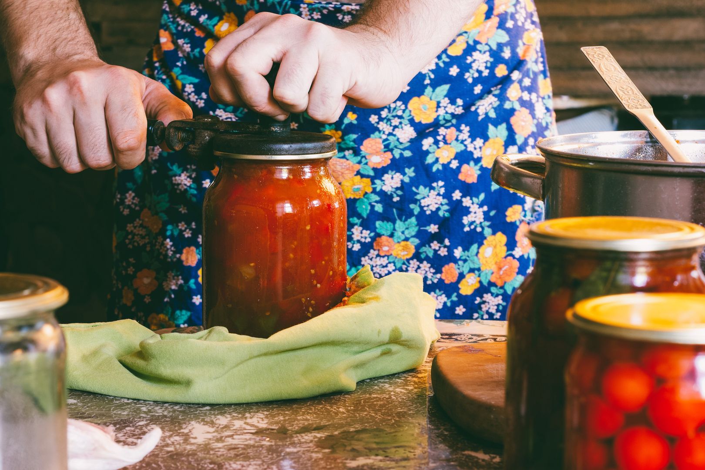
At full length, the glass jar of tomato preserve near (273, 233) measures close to 15.4 cm.
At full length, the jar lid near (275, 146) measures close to 9.0 cm.
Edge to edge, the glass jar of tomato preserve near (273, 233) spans 10.6 cm.
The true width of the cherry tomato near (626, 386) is 2.4 cm.
